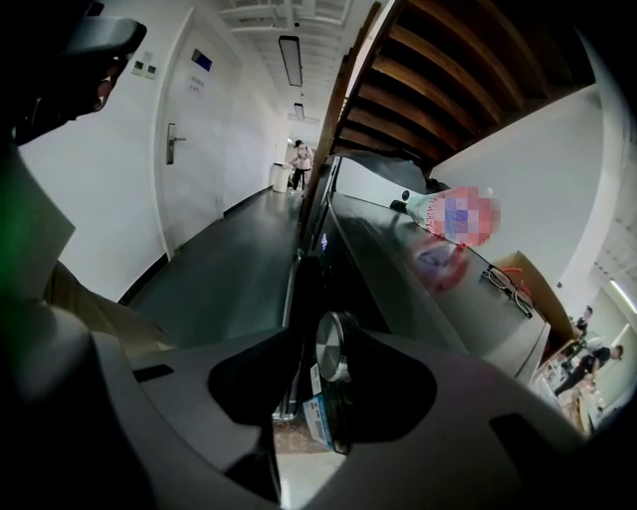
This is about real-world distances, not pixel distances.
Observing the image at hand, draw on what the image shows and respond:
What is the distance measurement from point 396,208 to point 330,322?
756mm

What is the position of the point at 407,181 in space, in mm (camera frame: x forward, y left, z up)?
(644, -447, 369)

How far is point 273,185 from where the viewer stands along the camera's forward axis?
4.58 meters

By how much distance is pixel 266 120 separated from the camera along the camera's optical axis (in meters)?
2.43

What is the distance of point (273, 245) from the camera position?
68.09 inches

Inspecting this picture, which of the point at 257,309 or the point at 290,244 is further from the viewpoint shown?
the point at 290,244

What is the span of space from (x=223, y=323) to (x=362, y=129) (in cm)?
213.6

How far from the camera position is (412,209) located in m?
0.44

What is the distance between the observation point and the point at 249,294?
1.08 metres

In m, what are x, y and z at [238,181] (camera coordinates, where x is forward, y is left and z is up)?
(2.249, 1.373, 1.262)

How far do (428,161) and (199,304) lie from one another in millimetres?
2723

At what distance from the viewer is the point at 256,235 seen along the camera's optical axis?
1.83 meters

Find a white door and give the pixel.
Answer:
(189, 139)

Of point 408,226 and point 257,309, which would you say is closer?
point 408,226

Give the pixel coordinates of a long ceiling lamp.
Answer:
(290, 58)

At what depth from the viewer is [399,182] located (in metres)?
0.64

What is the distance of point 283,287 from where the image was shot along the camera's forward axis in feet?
4.05

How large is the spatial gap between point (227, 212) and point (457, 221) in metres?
2.66

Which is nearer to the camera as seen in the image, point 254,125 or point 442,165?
point 442,165
